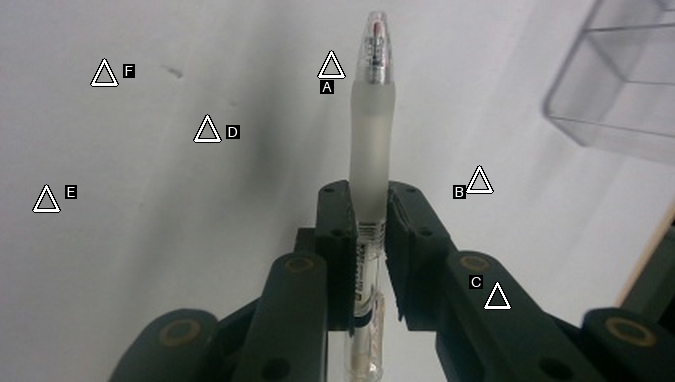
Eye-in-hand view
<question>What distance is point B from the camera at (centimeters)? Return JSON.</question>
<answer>{"answer_cm": 17.5}</answer>
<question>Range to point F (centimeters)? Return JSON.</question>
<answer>{"answer_cm": 9.3}</answer>
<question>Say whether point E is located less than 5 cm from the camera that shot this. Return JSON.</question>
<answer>{"answer": false}</answer>
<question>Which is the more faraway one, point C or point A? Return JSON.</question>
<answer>{"answer": "point A"}</answer>
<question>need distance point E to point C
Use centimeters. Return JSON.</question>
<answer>{"answer_cm": 11.7}</answer>
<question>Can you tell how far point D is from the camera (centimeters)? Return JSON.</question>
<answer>{"answer_cm": 10.9}</answer>
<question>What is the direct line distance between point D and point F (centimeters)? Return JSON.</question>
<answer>{"answer_cm": 3.0}</answer>
